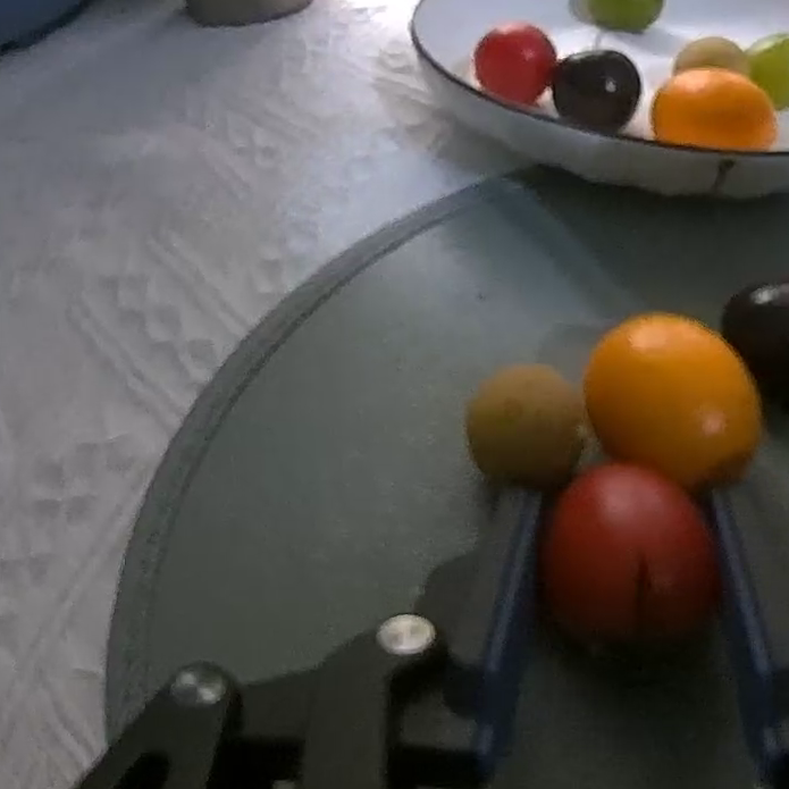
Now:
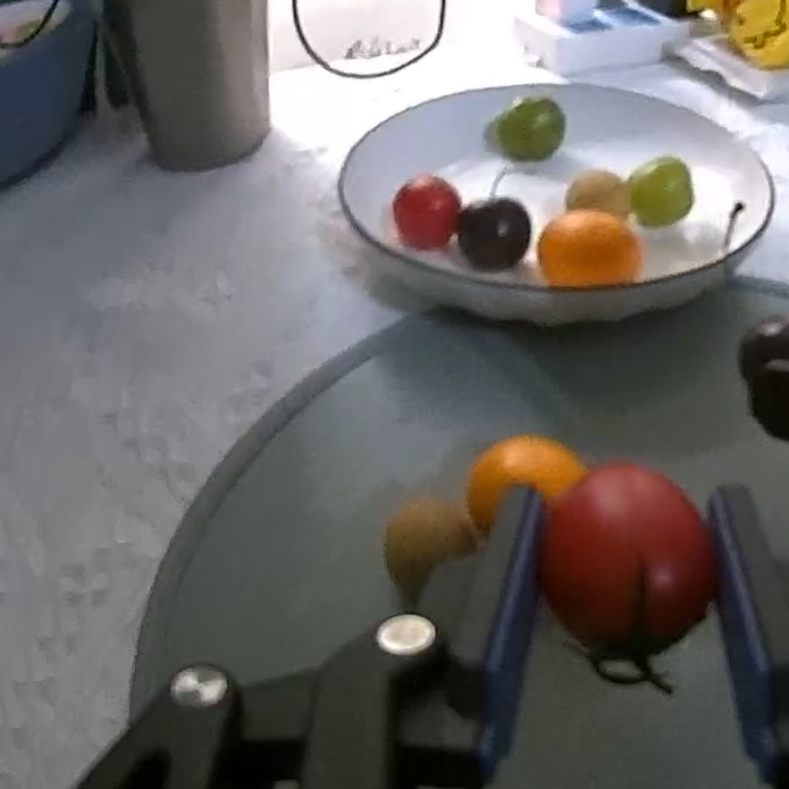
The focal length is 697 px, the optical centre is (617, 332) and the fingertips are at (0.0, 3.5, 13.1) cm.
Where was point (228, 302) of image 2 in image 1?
[267, 157]
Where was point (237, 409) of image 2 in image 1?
[271, 276]
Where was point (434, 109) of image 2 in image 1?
out of view
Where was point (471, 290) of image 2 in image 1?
[576, 145]
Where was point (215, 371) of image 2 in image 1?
[245, 233]
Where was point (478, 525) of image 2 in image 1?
[589, 418]
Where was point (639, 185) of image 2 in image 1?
[759, 58]
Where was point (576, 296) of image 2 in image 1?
[700, 160]
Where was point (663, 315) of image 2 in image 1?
[788, 199]
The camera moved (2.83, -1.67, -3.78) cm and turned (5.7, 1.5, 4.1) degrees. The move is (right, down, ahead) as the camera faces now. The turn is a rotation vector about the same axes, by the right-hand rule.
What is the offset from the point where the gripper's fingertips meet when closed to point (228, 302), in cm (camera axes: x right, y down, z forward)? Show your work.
Same point in image 1: (267, 157)
Lens distortion: too large to triangulate
Estimated depth ≈ 23.8 cm
Right of the camera ≈ -15.0 cm
Down from the camera ≈ -1.2 cm
Offset = (right, down, depth) − fingertips = (-15.0, -1.2, 23.8) − (0.0, 3.5, 13.1) = (-15.0, -4.7, 10.7) cm
Would the fingertips close on that exact spot? no
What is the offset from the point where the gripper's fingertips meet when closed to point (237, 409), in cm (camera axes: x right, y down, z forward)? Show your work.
Same point in image 1: (271, 276)
Lens distortion: too large to triangulate
Estimated depth ≈ 20.1 cm
Right of the camera ≈ -12.3 cm
Down from the camera ≈ 2.5 cm
Offset = (right, down, depth) − fingertips = (-12.3, 2.5, 20.1) − (0.0, 3.5, 13.1) = (-12.3, -1.0, 7.0) cm
Would the fingertips close on that exact spot? no
